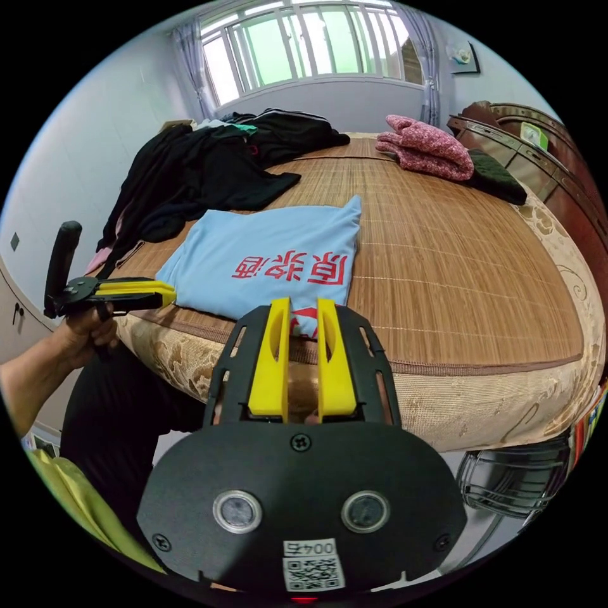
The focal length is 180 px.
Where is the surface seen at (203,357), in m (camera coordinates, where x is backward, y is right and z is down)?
(-0.244, -0.160, 0.077)

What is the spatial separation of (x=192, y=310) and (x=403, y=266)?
38.9 centimetres

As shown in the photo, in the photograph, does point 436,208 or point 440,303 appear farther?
point 436,208

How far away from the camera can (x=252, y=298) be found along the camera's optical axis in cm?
26.2

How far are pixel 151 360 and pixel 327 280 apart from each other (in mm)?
407

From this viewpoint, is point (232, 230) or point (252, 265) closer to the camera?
point (252, 265)

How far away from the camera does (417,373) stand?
0.593ft

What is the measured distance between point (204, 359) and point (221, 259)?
0.20m

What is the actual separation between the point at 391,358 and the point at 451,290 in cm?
16.7

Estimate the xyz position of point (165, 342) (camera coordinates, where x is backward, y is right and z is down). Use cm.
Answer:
(-27.0, -26.7, 6.5)

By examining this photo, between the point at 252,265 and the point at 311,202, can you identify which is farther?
the point at 311,202

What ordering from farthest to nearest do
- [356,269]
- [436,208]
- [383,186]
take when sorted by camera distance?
[383,186]
[436,208]
[356,269]

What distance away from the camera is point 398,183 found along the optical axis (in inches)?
18.07

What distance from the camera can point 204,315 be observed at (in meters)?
0.28

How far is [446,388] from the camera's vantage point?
163 millimetres

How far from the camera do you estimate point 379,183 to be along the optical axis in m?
0.46

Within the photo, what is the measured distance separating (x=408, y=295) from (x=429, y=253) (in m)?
0.12

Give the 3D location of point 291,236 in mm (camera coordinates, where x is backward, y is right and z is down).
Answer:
(-322, -27, -138)

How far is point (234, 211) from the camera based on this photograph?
0.49m

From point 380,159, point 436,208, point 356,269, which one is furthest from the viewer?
point 380,159

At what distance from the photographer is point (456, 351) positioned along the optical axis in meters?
0.18

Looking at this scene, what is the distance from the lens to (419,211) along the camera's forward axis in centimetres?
35.8

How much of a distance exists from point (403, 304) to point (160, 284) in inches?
16.20
